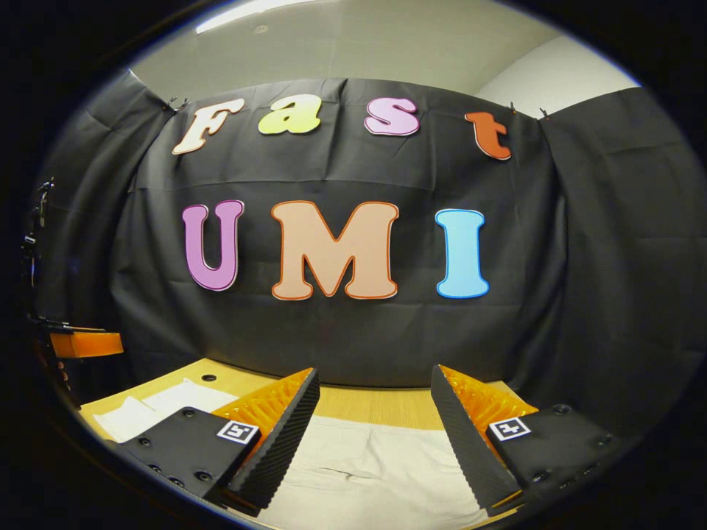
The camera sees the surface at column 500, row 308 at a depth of 62 cm.
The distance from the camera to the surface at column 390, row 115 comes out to 71 cm.
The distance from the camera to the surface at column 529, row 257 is 63 cm.
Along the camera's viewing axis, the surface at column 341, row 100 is 72 cm out.
